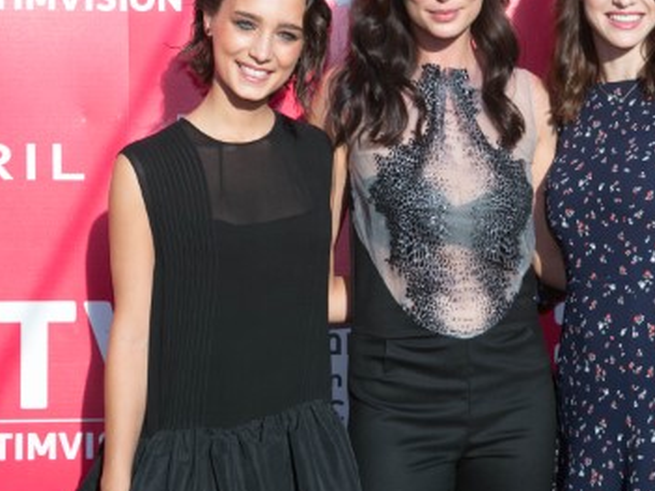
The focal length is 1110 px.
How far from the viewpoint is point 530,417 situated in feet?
6.75

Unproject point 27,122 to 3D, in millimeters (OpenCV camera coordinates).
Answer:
(-703, -289, 2625)

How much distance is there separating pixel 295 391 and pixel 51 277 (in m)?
0.94

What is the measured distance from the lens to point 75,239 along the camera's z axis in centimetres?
266

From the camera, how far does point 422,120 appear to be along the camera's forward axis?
6.87 feet

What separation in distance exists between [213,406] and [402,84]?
702mm

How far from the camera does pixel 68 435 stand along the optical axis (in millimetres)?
2704

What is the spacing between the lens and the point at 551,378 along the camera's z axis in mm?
2123

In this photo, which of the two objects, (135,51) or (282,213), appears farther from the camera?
(135,51)

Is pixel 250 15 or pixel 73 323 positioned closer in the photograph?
pixel 250 15

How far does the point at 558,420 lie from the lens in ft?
6.96

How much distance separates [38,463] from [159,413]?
93 centimetres

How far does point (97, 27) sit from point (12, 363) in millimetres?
821

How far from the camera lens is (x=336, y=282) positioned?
233cm

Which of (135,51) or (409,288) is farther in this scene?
(135,51)

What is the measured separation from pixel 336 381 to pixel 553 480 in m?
0.76

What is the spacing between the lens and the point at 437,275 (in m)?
2.05

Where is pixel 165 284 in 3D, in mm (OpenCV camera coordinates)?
(-271, 65, 1875)

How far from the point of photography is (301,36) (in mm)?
1954

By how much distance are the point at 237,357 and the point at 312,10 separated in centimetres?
63

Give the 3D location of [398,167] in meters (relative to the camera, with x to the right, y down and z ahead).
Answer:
(0.13, -0.15, 2.07)
